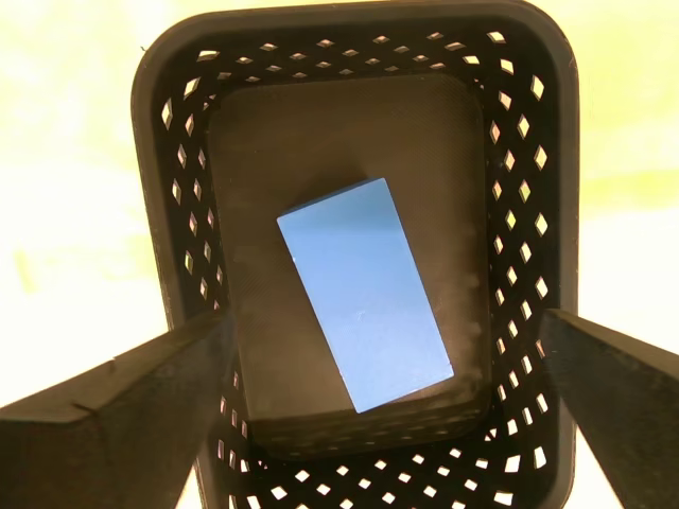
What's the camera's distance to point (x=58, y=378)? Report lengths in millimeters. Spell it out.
One hundred eighty-nine millimetres
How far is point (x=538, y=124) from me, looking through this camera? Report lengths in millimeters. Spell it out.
One hundred forty-five millimetres
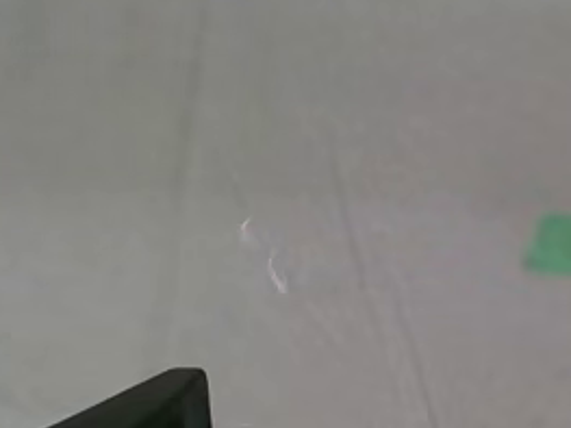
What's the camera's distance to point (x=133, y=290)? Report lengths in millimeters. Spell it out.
Two hundred seventy-eight millimetres
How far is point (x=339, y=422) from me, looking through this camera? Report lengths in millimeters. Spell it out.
Two hundred fifty-three millimetres
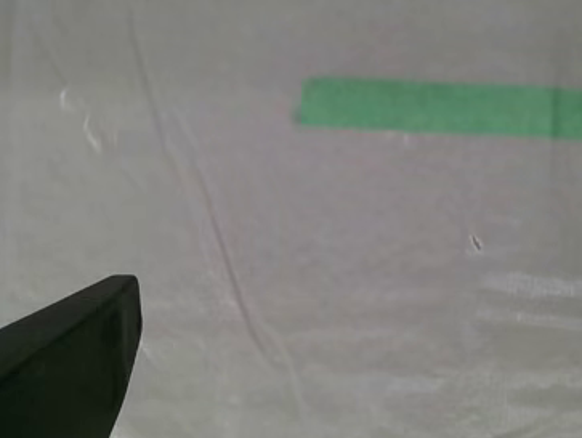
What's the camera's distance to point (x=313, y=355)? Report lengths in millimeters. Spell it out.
Two hundred thirty-four millimetres
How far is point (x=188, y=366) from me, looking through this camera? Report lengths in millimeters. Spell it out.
Two hundred thirty-seven millimetres
